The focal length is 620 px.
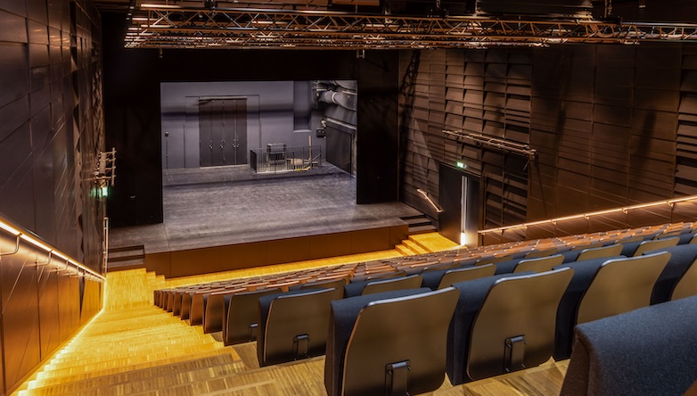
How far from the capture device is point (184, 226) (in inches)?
681

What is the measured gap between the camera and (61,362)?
5.94m

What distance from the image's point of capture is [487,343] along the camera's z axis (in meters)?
3.01

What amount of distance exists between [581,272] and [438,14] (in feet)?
22.5

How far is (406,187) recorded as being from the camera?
20134 mm

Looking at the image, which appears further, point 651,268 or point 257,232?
point 257,232

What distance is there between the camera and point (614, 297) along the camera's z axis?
3359mm

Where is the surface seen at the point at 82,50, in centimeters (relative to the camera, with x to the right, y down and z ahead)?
(-409, -227, 952)

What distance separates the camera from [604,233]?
434 inches

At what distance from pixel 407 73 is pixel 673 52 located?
995 cm

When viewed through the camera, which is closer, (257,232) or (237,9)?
(237,9)

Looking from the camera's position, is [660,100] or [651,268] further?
[660,100]

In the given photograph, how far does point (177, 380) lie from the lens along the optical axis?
4.13 meters

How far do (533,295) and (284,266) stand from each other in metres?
13.6

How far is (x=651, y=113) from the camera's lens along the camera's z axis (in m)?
11.0

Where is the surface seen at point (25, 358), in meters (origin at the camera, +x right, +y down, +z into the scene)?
(-2.19, 1.08, 4.19)

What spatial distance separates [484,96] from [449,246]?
4.17 m

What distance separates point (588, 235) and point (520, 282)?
9046 millimetres

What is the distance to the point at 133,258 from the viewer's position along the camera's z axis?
15.3m

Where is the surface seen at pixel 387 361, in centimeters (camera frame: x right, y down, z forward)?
(17, 73, 276)

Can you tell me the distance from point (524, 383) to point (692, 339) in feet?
5.78

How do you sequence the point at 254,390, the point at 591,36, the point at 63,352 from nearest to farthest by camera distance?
the point at 254,390
the point at 63,352
the point at 591,36

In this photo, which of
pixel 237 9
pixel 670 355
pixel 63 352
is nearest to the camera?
pixel 670 355
